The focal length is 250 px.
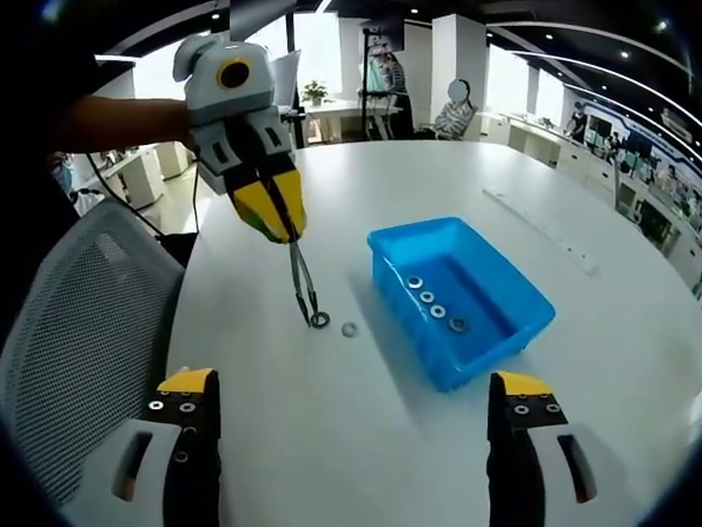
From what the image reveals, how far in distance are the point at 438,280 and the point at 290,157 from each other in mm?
201

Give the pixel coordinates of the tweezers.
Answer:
[304, 284]

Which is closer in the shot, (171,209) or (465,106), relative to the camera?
(465,106)

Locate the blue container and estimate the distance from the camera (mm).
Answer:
[497, 336], 205 mm

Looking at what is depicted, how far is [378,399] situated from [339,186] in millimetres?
405

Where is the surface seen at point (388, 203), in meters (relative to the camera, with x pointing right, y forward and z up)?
(0.064, 0.420, 0.104)

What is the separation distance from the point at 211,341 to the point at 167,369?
2.37 inches

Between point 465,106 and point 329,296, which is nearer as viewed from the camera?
point 329,296

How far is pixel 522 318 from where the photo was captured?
0.643ft

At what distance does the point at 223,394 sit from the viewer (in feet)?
0.563

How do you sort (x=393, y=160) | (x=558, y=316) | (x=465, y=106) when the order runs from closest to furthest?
(x=558, y=316), (x=393, y=160), (x=465, y=106)

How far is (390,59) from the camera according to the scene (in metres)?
1.488

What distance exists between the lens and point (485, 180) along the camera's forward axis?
0.522 meters

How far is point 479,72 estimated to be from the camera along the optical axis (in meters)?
2.925

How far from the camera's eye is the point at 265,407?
16.7 centimetres

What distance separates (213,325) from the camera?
8.96 inches

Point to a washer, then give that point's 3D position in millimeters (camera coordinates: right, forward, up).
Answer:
[320, 318], at (-29, 236, -54)

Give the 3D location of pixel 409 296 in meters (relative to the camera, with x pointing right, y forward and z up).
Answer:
(0.046, 0.191, -0.026)

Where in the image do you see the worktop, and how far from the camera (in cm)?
(333, 470), 12.9 cm

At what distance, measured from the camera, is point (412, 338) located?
0.670 feet

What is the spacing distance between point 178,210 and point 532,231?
2.881m
